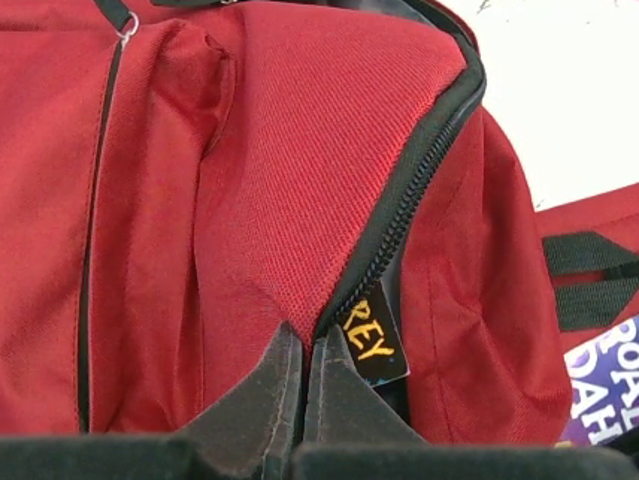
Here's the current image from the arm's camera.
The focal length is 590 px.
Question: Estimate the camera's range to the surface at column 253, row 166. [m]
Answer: ~0.175 m

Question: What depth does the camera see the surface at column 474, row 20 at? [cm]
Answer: ~38.0 cm

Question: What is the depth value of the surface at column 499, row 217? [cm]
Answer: ~32.2 cm

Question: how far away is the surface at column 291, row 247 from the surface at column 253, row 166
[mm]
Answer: ~40 mm

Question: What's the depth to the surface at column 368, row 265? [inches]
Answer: ~5.4 in

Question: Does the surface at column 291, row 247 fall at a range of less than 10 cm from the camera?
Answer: Nope

